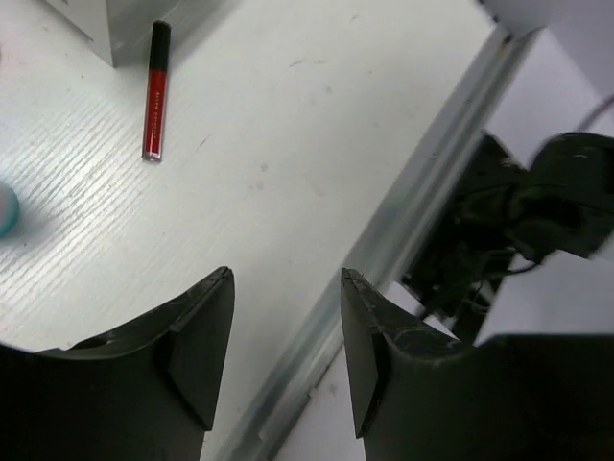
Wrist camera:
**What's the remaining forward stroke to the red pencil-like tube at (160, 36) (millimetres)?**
It's 209 mm.

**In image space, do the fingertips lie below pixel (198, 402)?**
No.

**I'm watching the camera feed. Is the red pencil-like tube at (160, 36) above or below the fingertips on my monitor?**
In the image, the red pencil-like tube at (160, 36) is above the fingertips.

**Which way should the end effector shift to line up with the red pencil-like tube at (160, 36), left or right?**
Left, I think.

